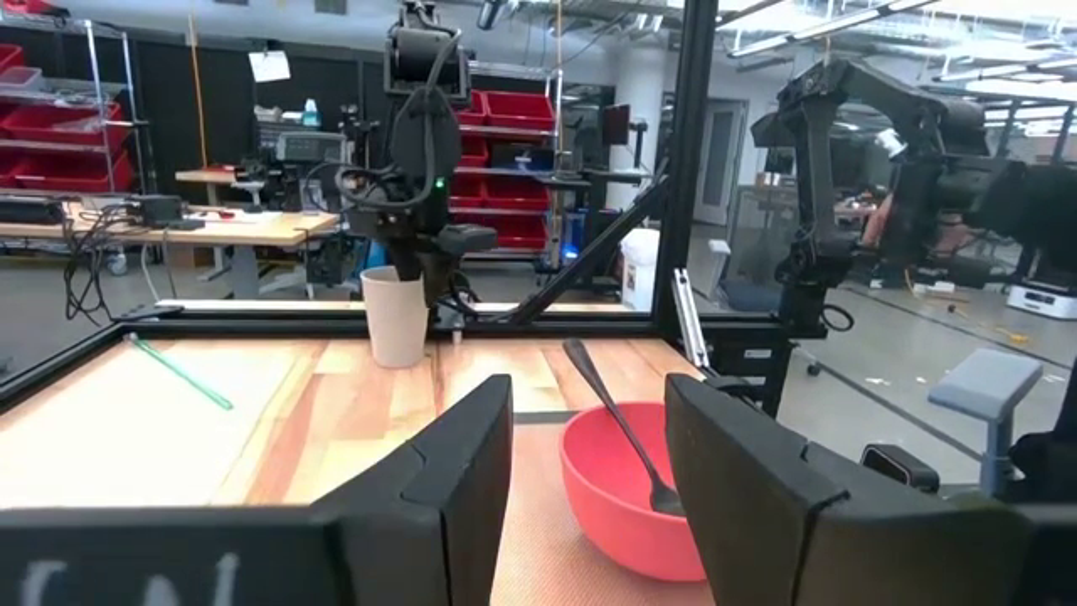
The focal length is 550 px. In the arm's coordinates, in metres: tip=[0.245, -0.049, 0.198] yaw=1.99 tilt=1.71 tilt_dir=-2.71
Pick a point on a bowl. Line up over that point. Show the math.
Bowl: pixel (641, 536)
Spot straight below the gripper: below the image
Offset right in the image ≈ 0.057 m
Offset up in the image ≈ 0.168 m
Image right, in the arm's axes = (cos(yaw), sin(yaw)) = (cos(1.99), sin(1.99)) = (-0.407, 0.913)
Image up, in the arm's axes = (-sin(yaw), cos(yaw)) = (-0.913, -0.407)
Move = offset right * image right + offset up * image up = 0.057 * (-0.407, 0.913) + 0.168 * (-0.913, -0.407) = (-0.177, -0.016) m
New position = tip + move = (0.245, -0.049) + (-0.177, -0.016) = (0.068, -0.065) m
Distance to move = sqrt((-0.177)^2 + (-0.016)^2) = 0.178 m
Lined up to begin with (within 0.02 m)? 0.178 >= 0.02, so no
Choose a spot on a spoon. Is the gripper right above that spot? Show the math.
Spoon: pixel (584, 367)
Spot straight below the gripper: below the image
Offset right in the image ≈ 0.031 m
Offset up in the image ≈ 0.319 m
Image right, in the arm's axes = (cos(yaw), sin(yaw)) = (cos(1.99), sin(1.99)) = (-0.407, 0.913)
Image up, in the arm's axes = (-sin(yaw), cos(yaw)) = (-0.913, -0.407)
Move = offset right * image right + offset up * image up = 0.031 * (-0.407, 0.913) + 0.319 * (-0.913, -0.407) = (-0.304, -0.102) m
New position = tip + move = (0.245, -0.049) + (-0.304, -0.102) = (-0.059, -0.151) m
Distance to move = sqrt((-0.304)^2 + (-0.102)^2) = 0.321 m
Lined up (within 0.02 m)? 0.321 >= 0.02, so no
